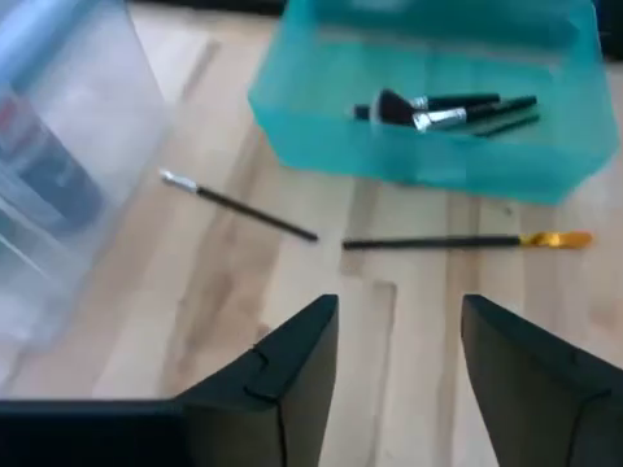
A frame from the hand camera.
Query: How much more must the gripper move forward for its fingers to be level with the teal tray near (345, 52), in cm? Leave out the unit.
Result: 35.6
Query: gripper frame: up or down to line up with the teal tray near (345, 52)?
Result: up
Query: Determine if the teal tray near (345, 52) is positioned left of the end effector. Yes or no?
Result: yes
